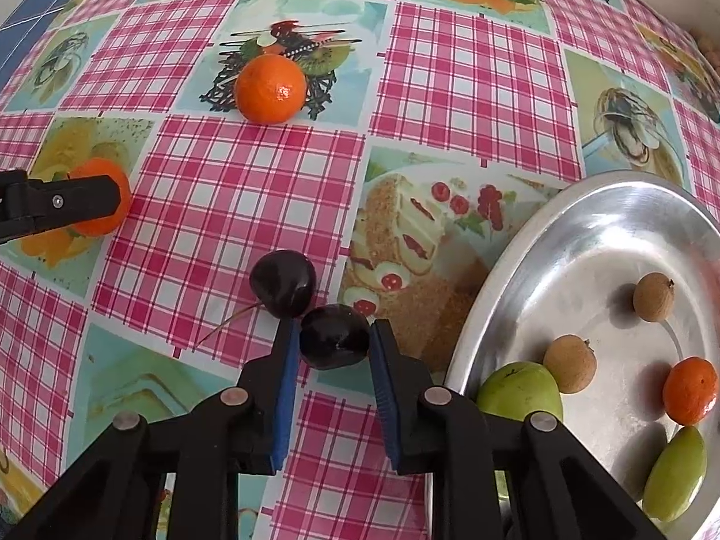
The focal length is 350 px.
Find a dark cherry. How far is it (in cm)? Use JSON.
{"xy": [335, 336], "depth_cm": 12.3}
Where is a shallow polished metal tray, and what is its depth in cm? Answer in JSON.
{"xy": [591, 212], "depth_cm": 12.8}
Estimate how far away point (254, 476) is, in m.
0.126
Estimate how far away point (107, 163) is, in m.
0.153
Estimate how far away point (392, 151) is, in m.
0.170
